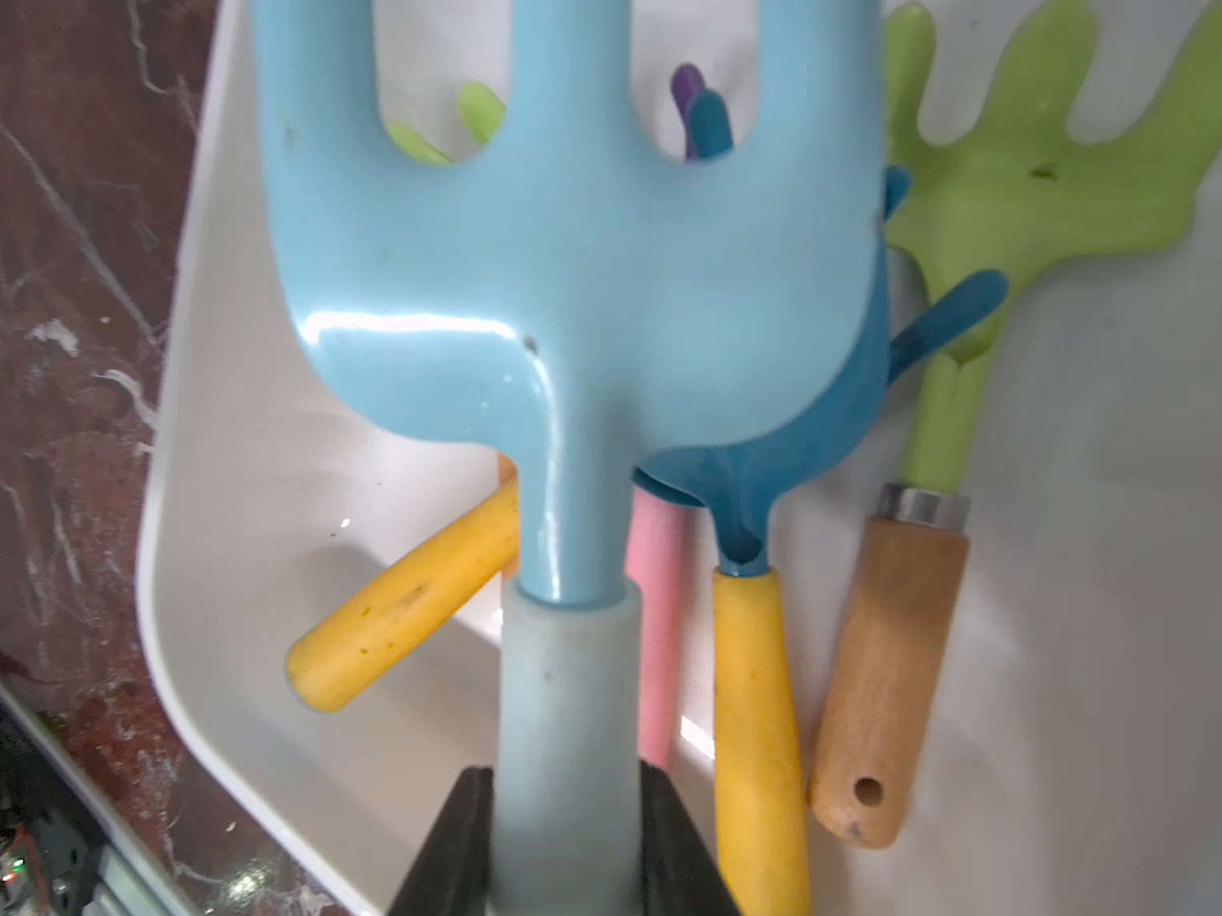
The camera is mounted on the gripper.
**To centre the wooden handle at (x=908, y=573) in the photo, should the wooden handle at (x=908, y=573) be slid left or right, as seen from the camera?**
left

**Should a person facing the camera turn left to look at the wooden handle at (x=908, y=573)?**
yes

**Using screen coordinates where y increases downward, is the dy needed to move a cursor from the pink handle at (x=658, y=530) to the yellow handle at (x=759, y=787) positive or negative?**
positive

